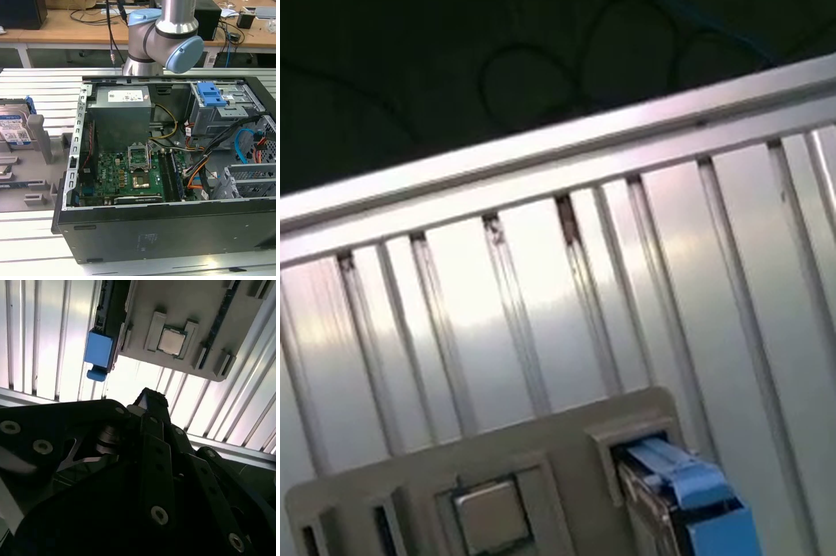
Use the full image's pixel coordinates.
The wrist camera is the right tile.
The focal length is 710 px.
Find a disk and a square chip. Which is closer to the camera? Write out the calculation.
Disk: pixel (694, 523), depth ≈ 21.8 cm
Square chip: pixel (490, 519), depth ≈ 35.6 cm
Comparison: 21.8 < 35.6
Answer: disk
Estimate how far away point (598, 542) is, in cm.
36.5
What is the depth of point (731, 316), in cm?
38.2
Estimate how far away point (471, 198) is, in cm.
37.9
